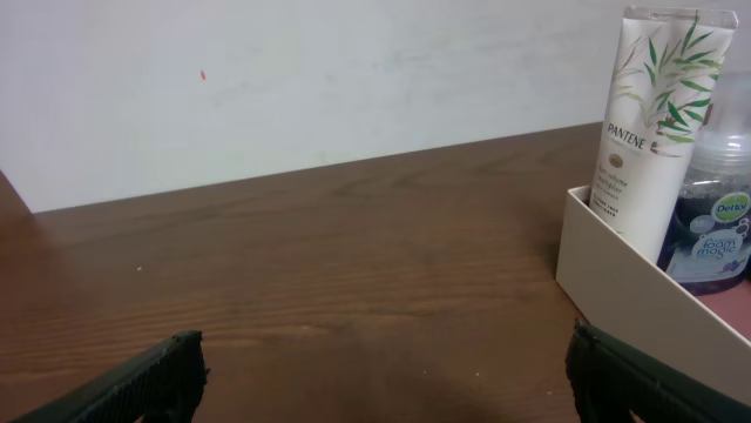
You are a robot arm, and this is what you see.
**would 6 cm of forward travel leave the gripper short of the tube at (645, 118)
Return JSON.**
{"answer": true}

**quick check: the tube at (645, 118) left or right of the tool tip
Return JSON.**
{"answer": "right"}

